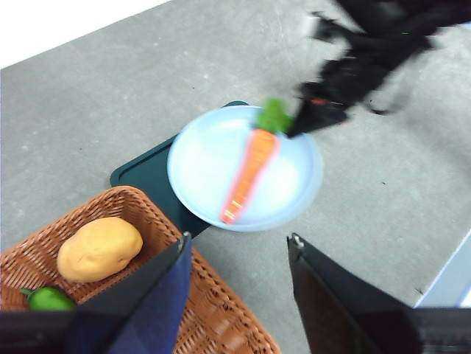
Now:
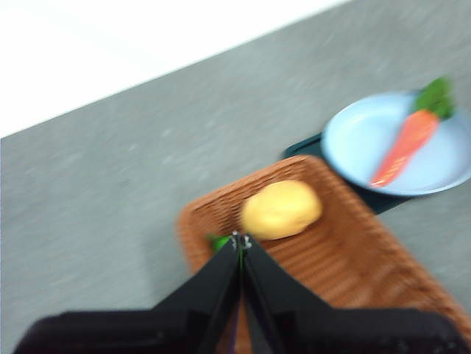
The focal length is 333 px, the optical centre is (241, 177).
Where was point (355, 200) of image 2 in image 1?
[171, 230]
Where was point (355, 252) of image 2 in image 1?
hidden
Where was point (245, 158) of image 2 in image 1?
[68, 187]
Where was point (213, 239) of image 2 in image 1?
[27, 294]
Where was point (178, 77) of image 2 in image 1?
out of view
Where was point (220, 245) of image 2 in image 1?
[34, 301]
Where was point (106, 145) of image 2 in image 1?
out of view
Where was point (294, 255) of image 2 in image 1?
hidden
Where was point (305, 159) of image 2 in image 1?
[124, 190]
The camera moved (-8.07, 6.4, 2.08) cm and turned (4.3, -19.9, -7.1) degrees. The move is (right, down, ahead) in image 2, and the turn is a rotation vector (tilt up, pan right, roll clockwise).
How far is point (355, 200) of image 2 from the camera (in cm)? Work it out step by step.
Same point in image 1: (171, 230)
Lens distortion: small
Corrected for the turn = (171, 230) rotated by (-4.3, 19.9, 7.1) degrees = (280, 253)
Disparity in x = 280 - 355 = -75 px
Pixels from centre = 280 - 241 = 39 px
Depth = (focal length · move right - pixels from centre · move ahead) / disparity = (333 · (-8.07) - 39 · 2.08) / (-75) = (-2687.31 - 81.12) / (-75) = -2768.43 / (-75) = 36.9 cm
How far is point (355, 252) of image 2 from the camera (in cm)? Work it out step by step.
Same point in image 1: hidden, so can't triangulate
Depth by eye ≈ 37.2 cm
